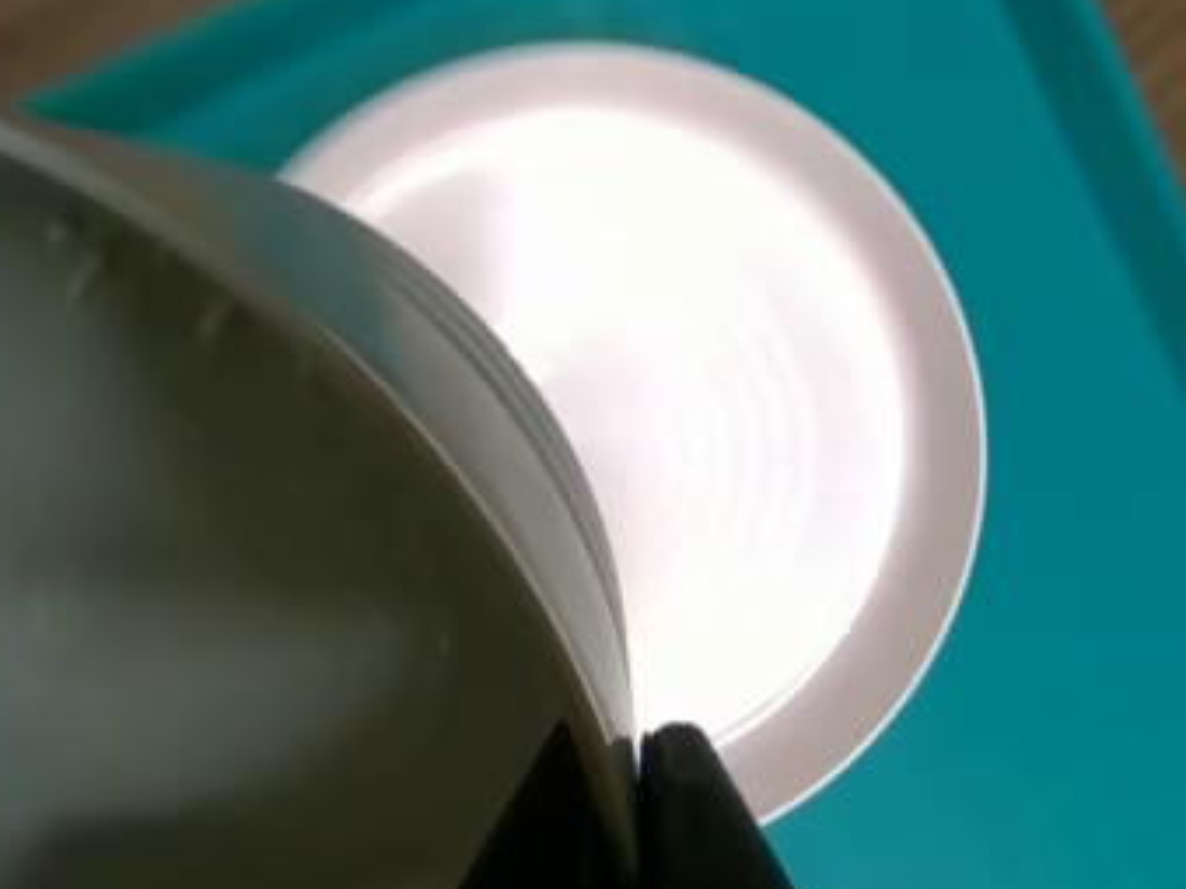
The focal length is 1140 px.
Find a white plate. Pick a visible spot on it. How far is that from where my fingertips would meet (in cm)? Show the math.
Where the fingertips would meet: at (618, 773), depth ≈ 9.5 cm
White plate: at (676, 243), depth ≈ 27.7 cm
Ahead = object depth - fingertip depth = 27.7 - 9.5 = 18.2 cm
Right of the fingertips ≈ 1.2 cm
Down from the fingertips ≈ -6.5 cm
Total distance = √(ahead² + right² + down²) = √(18.2² + 1.2² + (-6.5)²) = 19.4 cm
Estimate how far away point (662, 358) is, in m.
0.277
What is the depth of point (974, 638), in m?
0.300
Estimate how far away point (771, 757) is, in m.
0.276
